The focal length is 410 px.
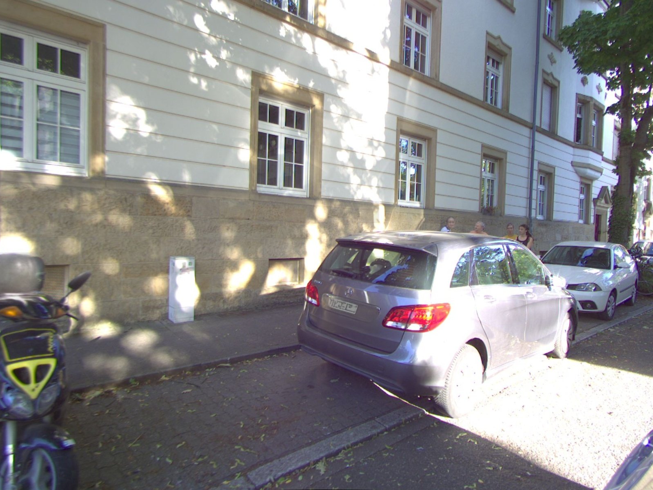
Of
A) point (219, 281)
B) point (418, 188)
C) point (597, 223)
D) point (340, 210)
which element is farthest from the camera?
point (597, 223)

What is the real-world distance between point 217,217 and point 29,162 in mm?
2507

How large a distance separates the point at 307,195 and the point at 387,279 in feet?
15.3

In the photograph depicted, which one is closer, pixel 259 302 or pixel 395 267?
pixel 395 267

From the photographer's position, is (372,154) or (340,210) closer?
(340,210)

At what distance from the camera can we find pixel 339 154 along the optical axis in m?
8.22

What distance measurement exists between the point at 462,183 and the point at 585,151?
8.98 metres

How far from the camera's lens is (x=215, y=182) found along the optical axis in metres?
6.53

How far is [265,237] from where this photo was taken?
7.11 metres

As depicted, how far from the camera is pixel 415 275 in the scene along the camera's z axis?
3.45m

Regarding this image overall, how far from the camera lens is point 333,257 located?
408 centimetres

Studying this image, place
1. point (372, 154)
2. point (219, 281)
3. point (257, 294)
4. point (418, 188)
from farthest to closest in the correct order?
point (418, 188) → point (372, 154) → point (257, 294) → point (219, 281)

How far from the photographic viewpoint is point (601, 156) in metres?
17.5

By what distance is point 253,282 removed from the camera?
6.99 metres

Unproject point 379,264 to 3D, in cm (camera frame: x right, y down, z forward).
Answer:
(49, 17, 371)

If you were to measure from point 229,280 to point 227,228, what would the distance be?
2.70 ft

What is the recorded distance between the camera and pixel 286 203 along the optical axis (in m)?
7.35

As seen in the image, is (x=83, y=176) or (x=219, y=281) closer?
(x=83, y=176)

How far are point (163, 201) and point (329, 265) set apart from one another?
3.15 metres

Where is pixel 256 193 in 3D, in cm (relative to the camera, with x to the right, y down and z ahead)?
(-120, -85, 695)

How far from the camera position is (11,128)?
16.7 feet

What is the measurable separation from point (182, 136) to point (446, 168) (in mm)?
6989

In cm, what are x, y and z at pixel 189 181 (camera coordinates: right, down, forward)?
(-213, -94, 629)
